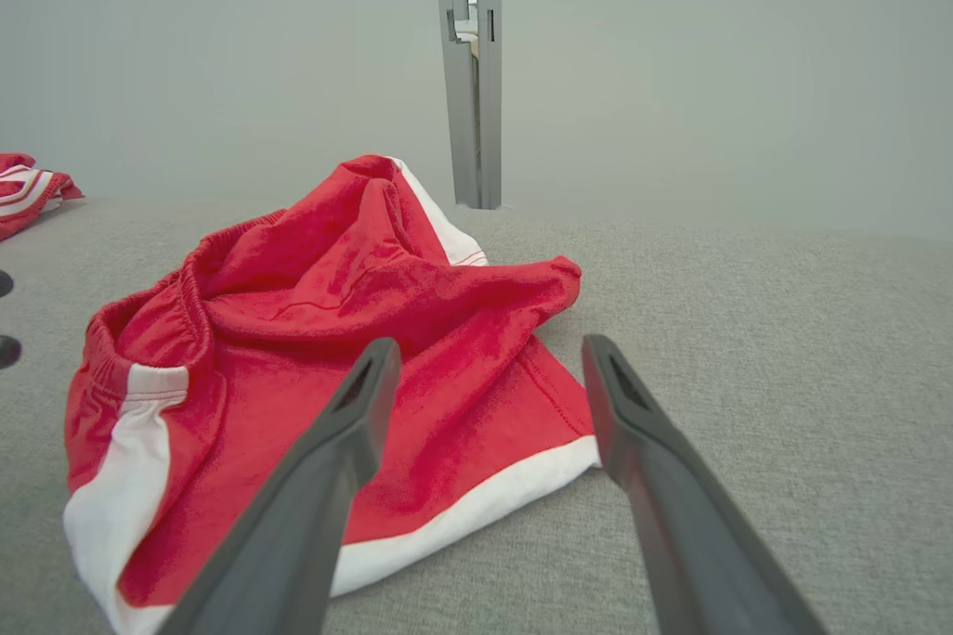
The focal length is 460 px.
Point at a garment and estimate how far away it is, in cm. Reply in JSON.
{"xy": [362, 298], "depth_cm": 22.7}
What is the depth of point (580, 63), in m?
0.581
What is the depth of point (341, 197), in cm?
29.3
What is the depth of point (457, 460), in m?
0.192
